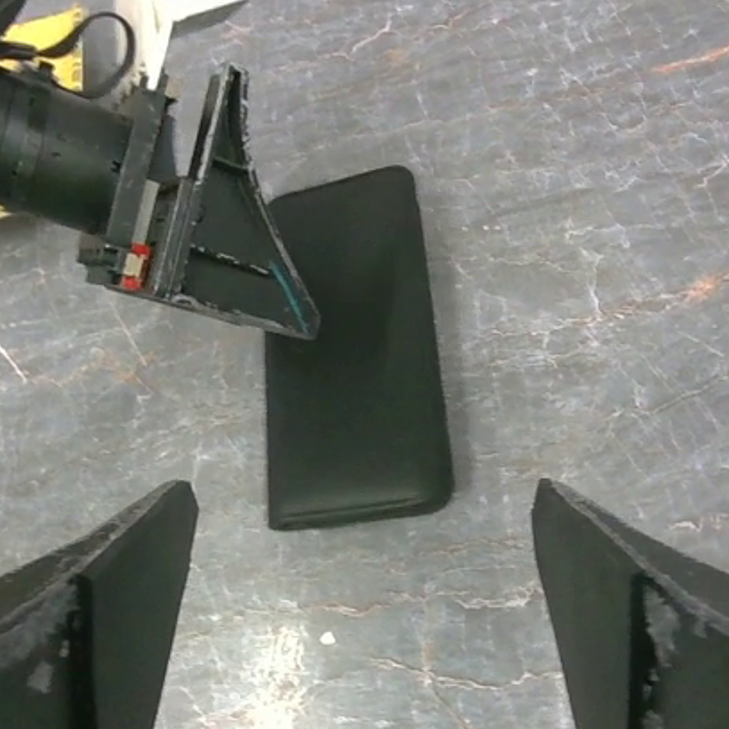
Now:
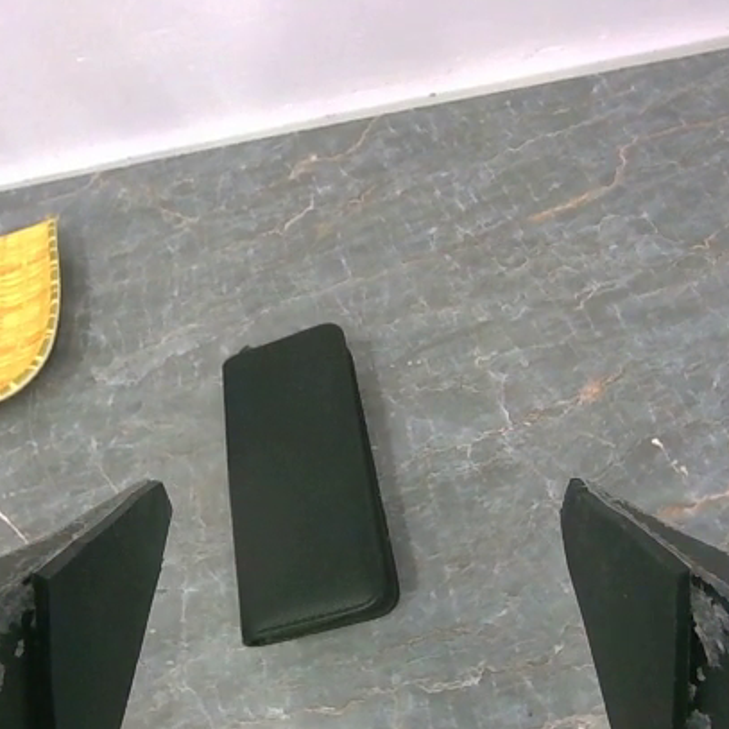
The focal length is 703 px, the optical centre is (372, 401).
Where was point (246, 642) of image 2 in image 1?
[268, 525]
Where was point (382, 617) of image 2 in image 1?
[421, 516]
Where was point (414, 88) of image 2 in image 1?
out of view
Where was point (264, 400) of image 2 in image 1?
[310, 249]
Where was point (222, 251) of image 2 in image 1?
[276, 71]
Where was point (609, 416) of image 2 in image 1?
[721, 319]
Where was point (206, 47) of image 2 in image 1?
out of view
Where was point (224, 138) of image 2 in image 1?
out of view
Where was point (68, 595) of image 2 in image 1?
on the gripper
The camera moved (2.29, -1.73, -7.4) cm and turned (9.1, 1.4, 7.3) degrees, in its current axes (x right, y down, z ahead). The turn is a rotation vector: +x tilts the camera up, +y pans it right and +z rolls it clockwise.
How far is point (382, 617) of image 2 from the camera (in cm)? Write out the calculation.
Same point in image 1: (421, 516)
Lens distortion: small
Corrected for the turn = (421, 516) rotated by (-9.1, -1.4, -7.3) degrees = (427, 628)
Shift in x = 427 − 382 = 45 px
Pixels from centre = 427 − 372 = 55 px
Depth = (focal length × move right − pixels from centre × move ahead) ÷ shift = (703 × 2.29 − 55 × (-7.4)) ÷ 45 = (1609.87 − (-407)) ÷ 45 = 2016.87 ÷ 45 = 44.8 cm
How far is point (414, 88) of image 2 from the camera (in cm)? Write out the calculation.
Same point in image 1: out of view, so can't triangulate
Estimated depth ≈ 68.4 cm
